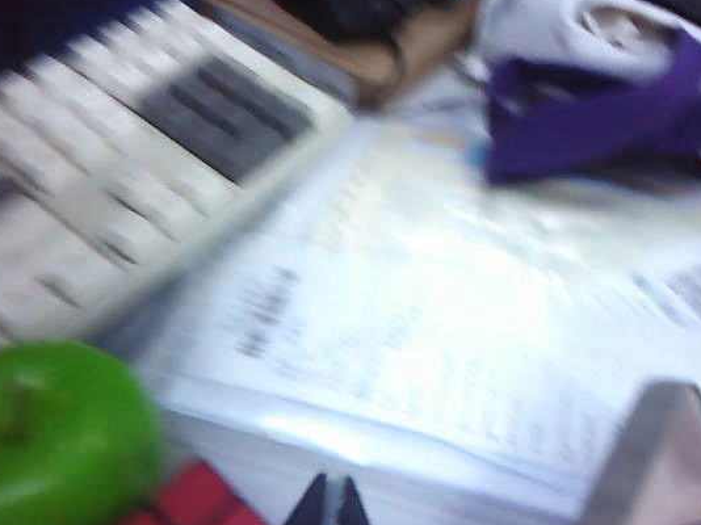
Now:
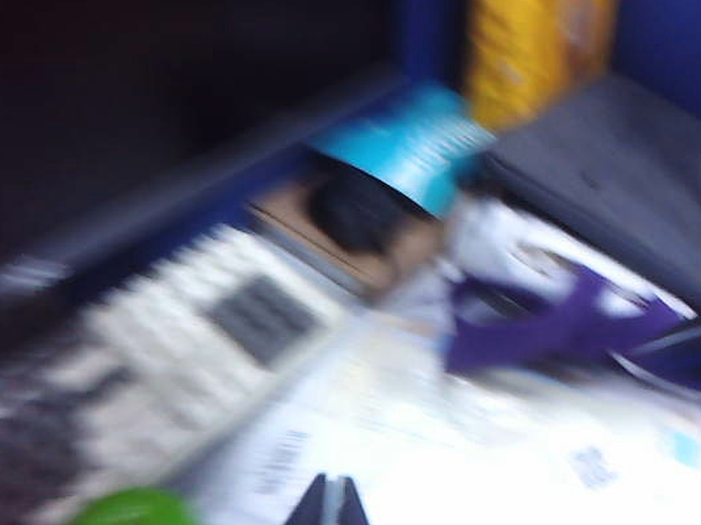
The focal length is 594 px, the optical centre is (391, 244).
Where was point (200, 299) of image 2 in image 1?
[125, 86]
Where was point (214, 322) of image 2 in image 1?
[148, 119]
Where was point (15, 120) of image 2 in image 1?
out of view
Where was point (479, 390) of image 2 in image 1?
[534, 206]
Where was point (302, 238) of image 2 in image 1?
[268, 27]
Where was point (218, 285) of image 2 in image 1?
[152, 68]
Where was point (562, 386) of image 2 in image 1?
[644, 197]
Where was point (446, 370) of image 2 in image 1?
[486, 184]
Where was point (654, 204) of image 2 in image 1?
out of view
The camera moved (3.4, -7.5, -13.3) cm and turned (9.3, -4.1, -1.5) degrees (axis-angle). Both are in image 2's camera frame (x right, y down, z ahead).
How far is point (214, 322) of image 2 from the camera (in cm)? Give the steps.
Match in image 1: (148, 119)
Lens distortion: small
Without the rotation = (148, 119) rotated by (-9.3, 4.1, 1.5) degrees = (203, 214)
Disparity in y = 214 − 322 = -108 px
Pixels from centre = 214 − 244 = -30 px
Depth = (focal length × move down − pixels from centre × move ahead) ÷ disparity = (594 × (-7.5) − (-30) × (-13.3)) ÷ (-108) = (-4455 − 399) ÷ (-108) = -4854 ÷ (-108) = 44.9 cm
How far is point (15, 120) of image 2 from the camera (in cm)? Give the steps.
Match in image 1: out of view, so can't triangulate
Depth by eye ≈ 26.2 cm
